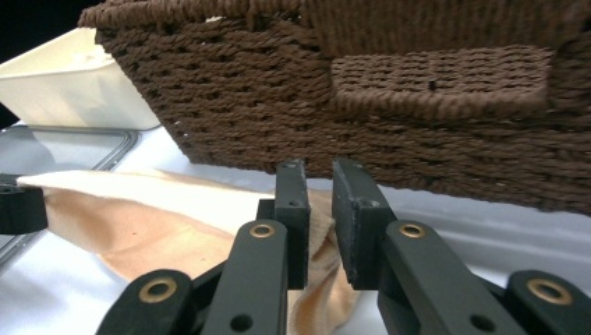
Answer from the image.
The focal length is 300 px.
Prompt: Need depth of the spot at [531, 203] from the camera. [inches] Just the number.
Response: 5.5

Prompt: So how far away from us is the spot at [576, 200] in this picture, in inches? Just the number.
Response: 5.0

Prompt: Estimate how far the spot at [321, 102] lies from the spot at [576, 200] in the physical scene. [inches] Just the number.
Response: 4.6

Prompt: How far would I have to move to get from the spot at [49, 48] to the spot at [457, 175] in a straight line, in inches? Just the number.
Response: 22.5

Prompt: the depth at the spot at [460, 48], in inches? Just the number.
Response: 4.0

